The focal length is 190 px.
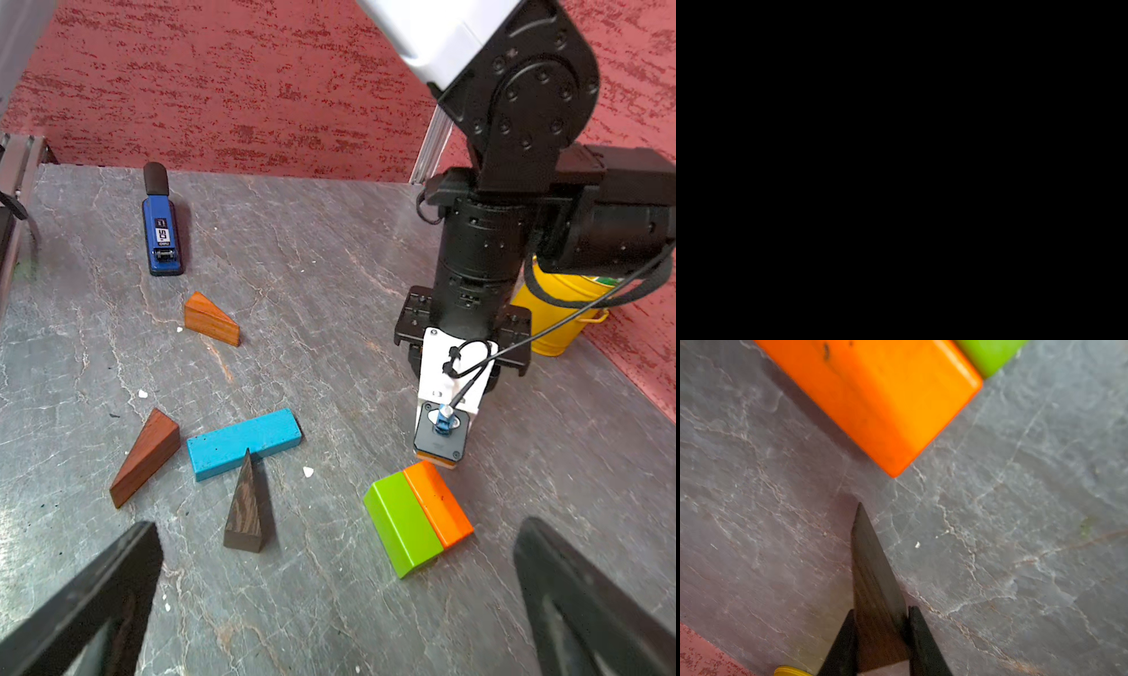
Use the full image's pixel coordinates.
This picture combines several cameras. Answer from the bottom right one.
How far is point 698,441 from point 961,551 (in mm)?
152

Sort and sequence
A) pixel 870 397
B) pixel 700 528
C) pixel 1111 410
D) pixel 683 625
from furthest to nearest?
pixel 683 625 > pixel 700 528 > pixel 1111 410 > pixel 870 397

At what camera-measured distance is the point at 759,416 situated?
84 millimetres

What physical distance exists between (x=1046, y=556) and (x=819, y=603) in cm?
14.7

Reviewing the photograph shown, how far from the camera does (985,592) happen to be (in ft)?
0.36

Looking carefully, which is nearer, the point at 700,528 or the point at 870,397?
the point at 870,397

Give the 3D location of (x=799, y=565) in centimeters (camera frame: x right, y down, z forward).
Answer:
(-7.3, 3.7, 12.8)

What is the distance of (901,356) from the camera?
4.2 centimetres

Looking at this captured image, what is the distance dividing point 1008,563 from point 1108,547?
0.04m

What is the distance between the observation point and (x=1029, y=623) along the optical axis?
114 millimetres

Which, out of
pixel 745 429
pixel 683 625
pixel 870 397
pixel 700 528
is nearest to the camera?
pixel 870 397

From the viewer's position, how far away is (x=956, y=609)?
0.12 m

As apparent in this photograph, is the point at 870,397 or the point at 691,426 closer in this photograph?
the point at 870,397

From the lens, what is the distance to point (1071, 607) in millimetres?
104

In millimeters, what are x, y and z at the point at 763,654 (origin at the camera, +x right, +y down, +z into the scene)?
(-172, 167, 220)

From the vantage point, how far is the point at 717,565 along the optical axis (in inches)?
5.86

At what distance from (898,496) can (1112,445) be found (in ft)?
0.24

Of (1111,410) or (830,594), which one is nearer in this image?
(1111,410)

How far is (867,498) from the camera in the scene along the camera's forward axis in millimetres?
94

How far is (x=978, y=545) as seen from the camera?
0.317ft

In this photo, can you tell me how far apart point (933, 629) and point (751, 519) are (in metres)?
0.14

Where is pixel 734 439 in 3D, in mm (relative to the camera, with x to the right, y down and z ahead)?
(-88, -34, 91)

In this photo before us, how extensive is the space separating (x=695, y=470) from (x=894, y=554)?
0.13 metres
